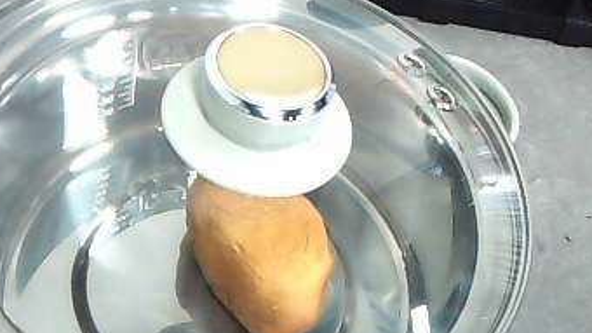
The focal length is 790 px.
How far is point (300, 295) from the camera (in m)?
0.347
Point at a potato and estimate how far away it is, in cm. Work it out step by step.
Position in the image: (263, 248)
Edge pixels: (194, 253), (330, 276)
Size in the image = √((330 - 194)² + (276 - 253)²) = 138 px
Real size ≈ 6.5 cm
Depth = focal length · real size / size in the image = 790 · 6.5 / 138 = 37.2 cm
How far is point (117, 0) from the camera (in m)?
0.359
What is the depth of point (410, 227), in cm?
42.2
